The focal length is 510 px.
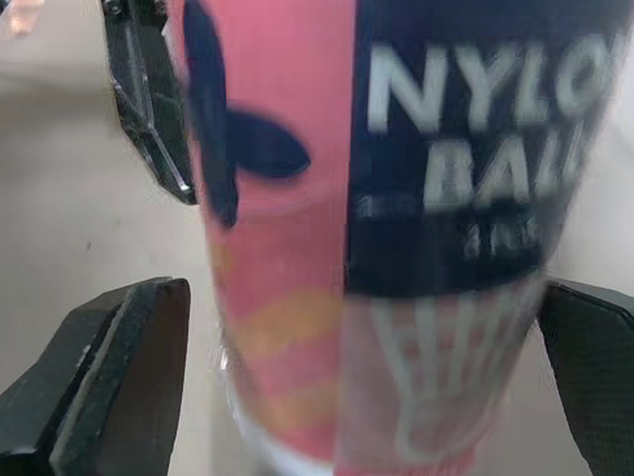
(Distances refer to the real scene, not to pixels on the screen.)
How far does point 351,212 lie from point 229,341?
4.1 centimetres

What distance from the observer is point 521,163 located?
65 millimetres

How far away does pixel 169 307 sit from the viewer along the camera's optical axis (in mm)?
80

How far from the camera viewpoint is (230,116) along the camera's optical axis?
6.6cm

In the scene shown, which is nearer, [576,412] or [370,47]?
[370,47]

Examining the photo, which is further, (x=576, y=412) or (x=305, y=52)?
(x=576, y=412)

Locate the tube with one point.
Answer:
(413, 219)

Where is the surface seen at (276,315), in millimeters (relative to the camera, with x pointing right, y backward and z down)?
(-6, -79, 12)

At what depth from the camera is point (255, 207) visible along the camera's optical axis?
0.07 meters

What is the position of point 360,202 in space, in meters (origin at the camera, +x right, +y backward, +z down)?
(0.005, -0.063, -0.004)

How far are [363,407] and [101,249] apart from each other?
0.12m

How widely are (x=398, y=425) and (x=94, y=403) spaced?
1.95 inches

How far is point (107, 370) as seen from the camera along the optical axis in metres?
0.06

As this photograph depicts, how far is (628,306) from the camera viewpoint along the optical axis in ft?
0.25

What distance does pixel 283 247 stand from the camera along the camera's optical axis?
2.82 inches

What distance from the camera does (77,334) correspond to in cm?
6.7
